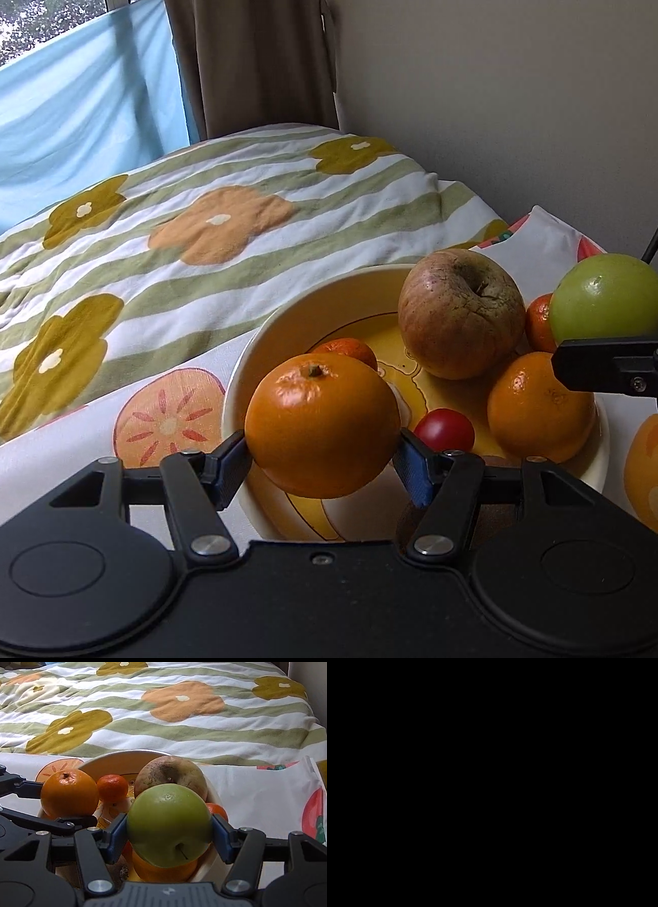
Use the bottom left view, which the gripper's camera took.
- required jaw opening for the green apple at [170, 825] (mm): 47
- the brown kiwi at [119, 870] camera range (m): 0.181
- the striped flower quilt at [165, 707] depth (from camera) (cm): 75.6
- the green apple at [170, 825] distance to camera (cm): 11.8
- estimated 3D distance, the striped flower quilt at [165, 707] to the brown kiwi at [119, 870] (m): 0.636
